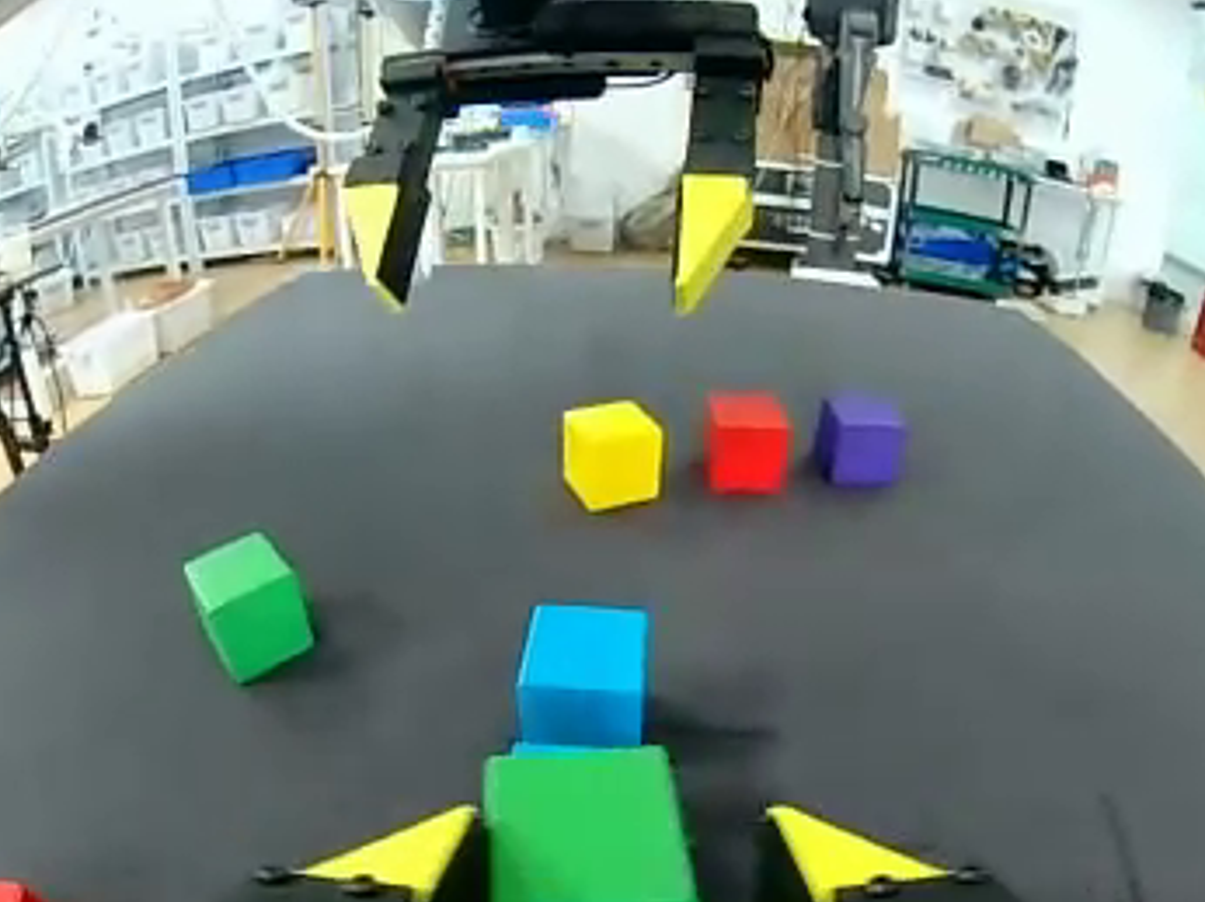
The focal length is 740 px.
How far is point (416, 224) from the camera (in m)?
0.21
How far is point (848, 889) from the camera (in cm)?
8.2
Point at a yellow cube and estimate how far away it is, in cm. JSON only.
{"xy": [614, 447], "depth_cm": 27.9}
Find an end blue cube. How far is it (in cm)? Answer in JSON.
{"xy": [583, 673], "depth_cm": 17.3}
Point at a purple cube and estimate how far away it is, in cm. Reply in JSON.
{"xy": [861, 430], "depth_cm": 29.7}
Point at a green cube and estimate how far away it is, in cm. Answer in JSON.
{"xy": [583, 823], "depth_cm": 10.4}
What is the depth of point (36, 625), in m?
0.21
